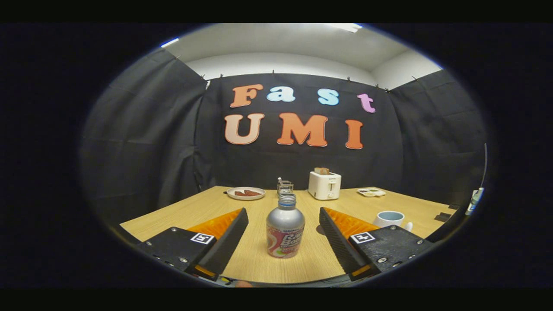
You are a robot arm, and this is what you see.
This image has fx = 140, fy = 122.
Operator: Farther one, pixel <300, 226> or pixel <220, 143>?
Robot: pixel <220, 143>
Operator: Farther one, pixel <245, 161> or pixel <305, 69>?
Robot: pixel <305, 69>
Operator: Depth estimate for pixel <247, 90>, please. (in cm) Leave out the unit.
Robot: 82.4
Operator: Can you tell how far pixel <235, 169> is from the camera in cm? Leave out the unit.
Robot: 83.3
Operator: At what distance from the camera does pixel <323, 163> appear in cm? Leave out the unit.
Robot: 80.0
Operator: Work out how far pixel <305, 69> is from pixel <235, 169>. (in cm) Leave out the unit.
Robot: 118.0
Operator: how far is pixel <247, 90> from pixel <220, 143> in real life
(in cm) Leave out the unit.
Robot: 44.9
